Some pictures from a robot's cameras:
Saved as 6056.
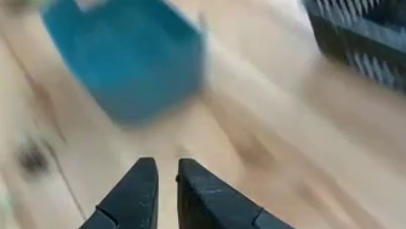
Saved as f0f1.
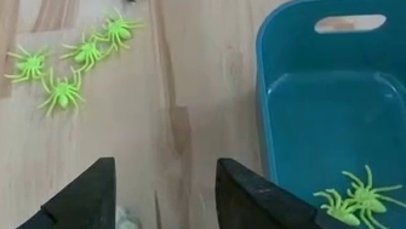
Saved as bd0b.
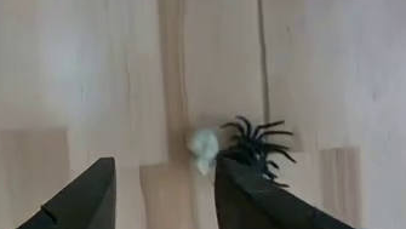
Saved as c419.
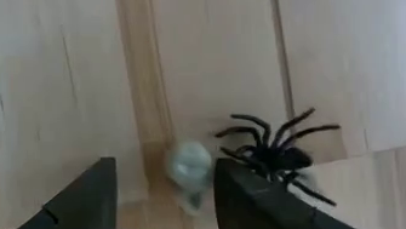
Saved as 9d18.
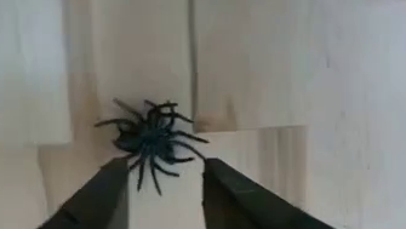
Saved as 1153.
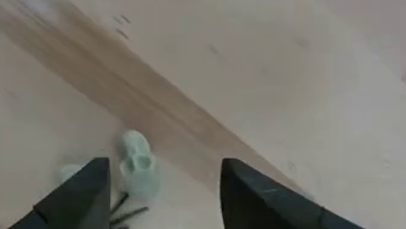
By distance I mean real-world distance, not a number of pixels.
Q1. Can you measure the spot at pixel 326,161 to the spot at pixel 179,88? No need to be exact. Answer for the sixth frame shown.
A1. Around 2 inches.

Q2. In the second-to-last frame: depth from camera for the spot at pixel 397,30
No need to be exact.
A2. Around 6 inches.

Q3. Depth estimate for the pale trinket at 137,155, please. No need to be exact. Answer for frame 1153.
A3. Around 5 inches.

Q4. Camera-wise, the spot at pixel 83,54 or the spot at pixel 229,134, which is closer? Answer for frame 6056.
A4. The spot at pixel 229,134.

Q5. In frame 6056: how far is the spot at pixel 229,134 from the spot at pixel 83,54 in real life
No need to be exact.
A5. Around 6 inches.

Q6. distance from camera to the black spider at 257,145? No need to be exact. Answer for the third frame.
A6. Around 7 inches.

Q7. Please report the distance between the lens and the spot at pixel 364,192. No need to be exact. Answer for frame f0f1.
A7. Around 9 inches.

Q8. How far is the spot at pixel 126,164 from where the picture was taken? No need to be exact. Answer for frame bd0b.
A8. Around 7 inches.

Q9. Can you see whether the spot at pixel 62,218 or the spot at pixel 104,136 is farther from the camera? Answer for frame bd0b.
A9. The spot at pixel 104,136.

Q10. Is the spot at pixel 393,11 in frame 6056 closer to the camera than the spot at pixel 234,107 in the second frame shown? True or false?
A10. False.

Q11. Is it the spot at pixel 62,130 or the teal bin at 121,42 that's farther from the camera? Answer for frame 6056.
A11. The teal bin at 121,42.

